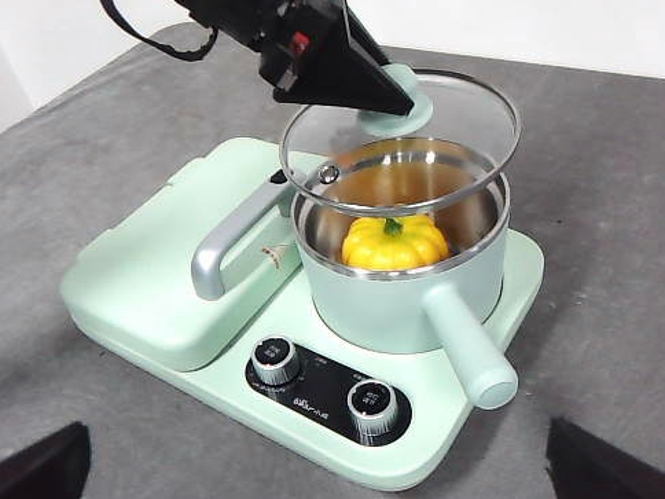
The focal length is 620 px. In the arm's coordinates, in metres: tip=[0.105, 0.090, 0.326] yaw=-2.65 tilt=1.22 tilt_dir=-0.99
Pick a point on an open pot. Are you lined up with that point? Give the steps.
Open pot: at (396, 309)
Spot straight below the gripper: below the picture
Error right in the picture ≈ 0.012 m
Error up in the picture ≈ 0.235 m
Picture right, in the arm's axes = (cos(yaw), sin(yaw)) = (cos(-2.65), sin(-2.65)) = (-0.882, -0.472)
Picture up, in the arm's axes = (-sin(yaw), cos(yaw)) = (0.472, -0.882)
Move = error right × picture right + error up × picture up = 0.012 × (-0.882, -0.472) + 0.235 × (0.472, -0.882) = (0.100, -0.213) m
Goal = tip + move = (0.105, 0.090) + (0.100, -0.213) = (0.205, -0.123) m
Length of the move = √(0.100² + (-0.213)²) = 0.235 m
Lined up (within 0.02 m)? 0.235 ≥ 0.02, so no
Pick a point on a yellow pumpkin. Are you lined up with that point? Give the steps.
Yellow pumpkin: at (396, 244)
Spot straight below the gripper: below the picture
Error right in the picture ≈ 0.019 m
Error up in the picture ≈ 0.301 m
Picture right, in the arm's axes = (cos(yaw), sin(yaw)) = (cos(-2.65), sin(-2.65)) = (-0.882, -0.472)
Picture up, in the arm's axes = (-sin(yaw), cos(yaw)) = (0.472, -0.882)
Move = error right × picture right + error up × picture up = 0.019 × (-0.882, -0.472) + 0.301 × (0.472, -0.882) = (0.125, -0.274) m
Goal = tip + move = (0.105, 0.090) + (0.125, -0.274) = (0.230, -0.184) m
Length of the move = √(0.125² + (-0.274)²) = 0.301 m
Lined up (within 0.02 m)? 0.301 ≥ 0.02, so no
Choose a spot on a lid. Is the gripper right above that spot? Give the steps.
Lid: at (403, 121)
Spot straight below the gripper: below the picture
Error right in the picture ≈ 0.037 m
Error up in the picture ≈ 0.335 m
Picture right, in the arm's axes = (cos(yaw), sin(yaw)) = (cos(-2.65), sin(-2.65)) = (-0.882, -0.472)
Picture up, in the arm's axes = (-sin(yaw), cos(yaw)) = (0.472, -0.882)
Move = error right × picture right + error up × picture up = 0.037 × (-0.882, -0.472) + 0.335 × (0.472, -0.882) = (0.125, -0.313) m
Goal = tip + move = (0.105, 0.090) + (0.125, -0.313) = (0.230, -0.223) m
Length of the move = √(0.125² + (-0.313)²) = 0.337 m
Lined up (within 0.02 m)? 0.337 ≥ 0.02, so no
